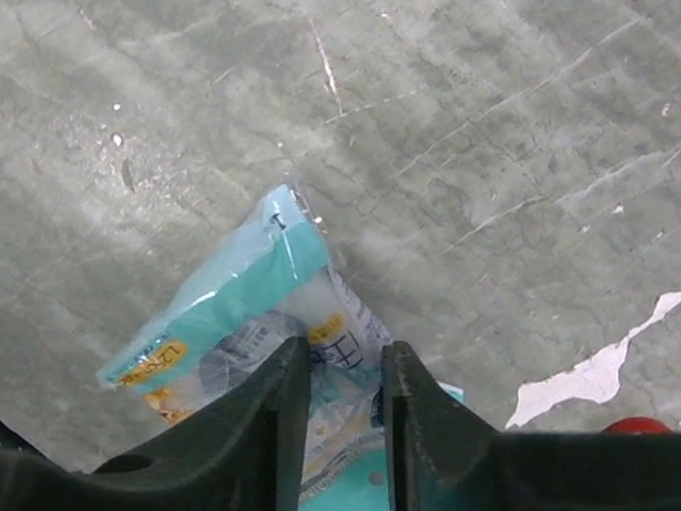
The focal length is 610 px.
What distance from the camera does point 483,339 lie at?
0.16 metres

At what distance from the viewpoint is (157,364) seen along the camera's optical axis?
0.490 ft

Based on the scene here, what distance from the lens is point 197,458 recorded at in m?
0.08

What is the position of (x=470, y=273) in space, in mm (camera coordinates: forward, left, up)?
(151, -33, -5)

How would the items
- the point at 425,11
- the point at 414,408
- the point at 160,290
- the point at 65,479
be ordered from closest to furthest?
the point at 65,479 < the point at 414,408 < the point at 425,11 < the point at 160,290

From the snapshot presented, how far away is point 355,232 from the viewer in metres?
0.15

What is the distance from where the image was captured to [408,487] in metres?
0.08

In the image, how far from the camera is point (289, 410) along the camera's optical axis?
11.8 centimetres

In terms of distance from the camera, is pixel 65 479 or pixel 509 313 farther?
pixel 509 313

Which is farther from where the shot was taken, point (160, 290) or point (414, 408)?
point (160, 290)

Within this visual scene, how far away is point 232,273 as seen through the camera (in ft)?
0.45

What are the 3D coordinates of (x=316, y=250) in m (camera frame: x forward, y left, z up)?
(0.135, 0.005, 0.001)

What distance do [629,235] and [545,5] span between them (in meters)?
0.06

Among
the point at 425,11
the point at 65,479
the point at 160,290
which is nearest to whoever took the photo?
the point at 65,479

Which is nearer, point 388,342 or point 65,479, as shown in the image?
point 65,479

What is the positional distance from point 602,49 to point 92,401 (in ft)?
0.51

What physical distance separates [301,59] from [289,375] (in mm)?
69

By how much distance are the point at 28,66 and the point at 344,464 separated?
12.5 cm

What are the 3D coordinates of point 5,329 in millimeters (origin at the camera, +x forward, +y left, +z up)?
(157, 86, -19)

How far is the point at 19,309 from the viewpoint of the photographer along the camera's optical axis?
0.510ft

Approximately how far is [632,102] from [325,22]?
0.240ft

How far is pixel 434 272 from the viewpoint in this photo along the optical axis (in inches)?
5.96

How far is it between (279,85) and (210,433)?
0.08 m
